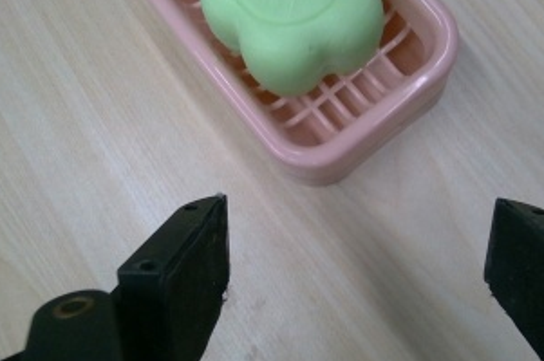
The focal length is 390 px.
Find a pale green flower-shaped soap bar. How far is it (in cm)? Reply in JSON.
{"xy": [299, 22], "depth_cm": 12.7}
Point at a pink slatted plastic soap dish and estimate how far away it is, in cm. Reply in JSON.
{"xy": [324, 129], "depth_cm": 16.2}
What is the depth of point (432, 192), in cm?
16.8
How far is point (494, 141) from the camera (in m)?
0.168
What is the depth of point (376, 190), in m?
0.170
